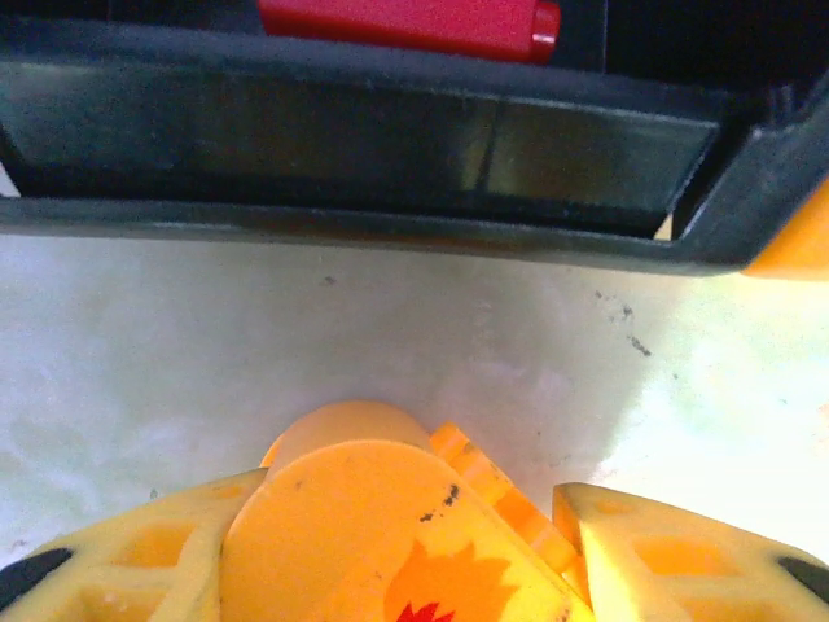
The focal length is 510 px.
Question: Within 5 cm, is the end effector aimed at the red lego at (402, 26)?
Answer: no

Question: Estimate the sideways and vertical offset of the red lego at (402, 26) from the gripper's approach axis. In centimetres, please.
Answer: left 0.3 / up 7.3

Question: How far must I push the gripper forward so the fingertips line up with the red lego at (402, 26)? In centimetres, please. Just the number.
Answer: 1.0

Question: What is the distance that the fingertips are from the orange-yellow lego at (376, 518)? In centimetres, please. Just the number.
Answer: 2.9

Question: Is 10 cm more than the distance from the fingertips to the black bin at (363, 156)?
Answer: yes

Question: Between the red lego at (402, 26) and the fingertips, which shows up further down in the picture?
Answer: the fingertips

